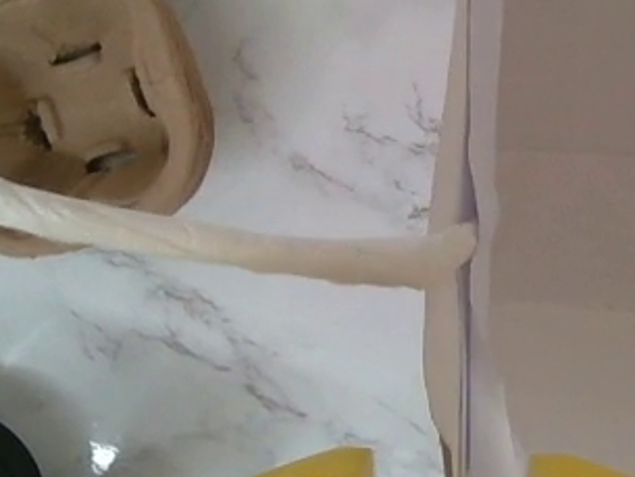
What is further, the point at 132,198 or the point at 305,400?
the point at 305,400

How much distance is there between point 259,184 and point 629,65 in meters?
0.170

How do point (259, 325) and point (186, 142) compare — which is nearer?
point (186, 142)

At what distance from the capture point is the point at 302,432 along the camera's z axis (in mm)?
380

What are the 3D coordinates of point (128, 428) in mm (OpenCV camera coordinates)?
(-83, 84, 393)

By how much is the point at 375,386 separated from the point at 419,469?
0.140 feet

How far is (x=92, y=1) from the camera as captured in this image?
0.321 metres

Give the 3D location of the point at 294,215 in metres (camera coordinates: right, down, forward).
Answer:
(-0.009, -0.010, 0.367)

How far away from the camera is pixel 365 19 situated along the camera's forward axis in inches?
13.78

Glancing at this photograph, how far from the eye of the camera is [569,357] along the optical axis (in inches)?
12.08

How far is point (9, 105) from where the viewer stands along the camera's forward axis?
0.350 m

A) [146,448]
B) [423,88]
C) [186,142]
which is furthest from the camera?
[146,448]

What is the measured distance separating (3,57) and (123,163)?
0.206 ft

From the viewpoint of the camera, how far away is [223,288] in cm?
37.7

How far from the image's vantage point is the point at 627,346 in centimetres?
31.2

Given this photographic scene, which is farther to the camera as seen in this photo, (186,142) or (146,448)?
(146,448)

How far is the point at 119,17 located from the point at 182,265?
112 mm

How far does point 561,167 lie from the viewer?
344mm

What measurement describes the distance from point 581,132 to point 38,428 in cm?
27.7

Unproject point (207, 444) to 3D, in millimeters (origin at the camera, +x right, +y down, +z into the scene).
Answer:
(-48, 92, 389)

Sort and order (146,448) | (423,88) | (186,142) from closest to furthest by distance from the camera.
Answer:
(186,142) < (423,88) < (146,448)

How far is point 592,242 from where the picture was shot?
34.7cm

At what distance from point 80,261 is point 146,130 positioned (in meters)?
0.073
